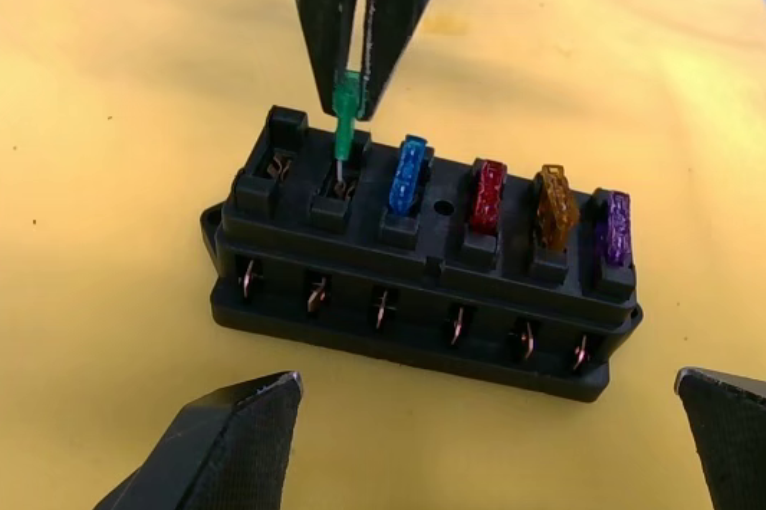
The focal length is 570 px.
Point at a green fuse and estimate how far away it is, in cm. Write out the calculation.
Position in the image: (347, 89)
Edge pixels: (347, 71), (347, 158)
Span in the image = 158 - 71 = 87 px
Actual span ≈ 1.7 cm
Depth = focal length · actual span / span in the image = 570 · 1.7 / 87 = 11.1 cm
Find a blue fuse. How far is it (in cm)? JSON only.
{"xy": [414, 147], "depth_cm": 12.0}
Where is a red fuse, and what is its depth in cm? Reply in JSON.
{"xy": [485, 219], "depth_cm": 11.6}
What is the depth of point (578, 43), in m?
0.234
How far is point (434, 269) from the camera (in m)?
0.120
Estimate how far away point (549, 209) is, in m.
0.121
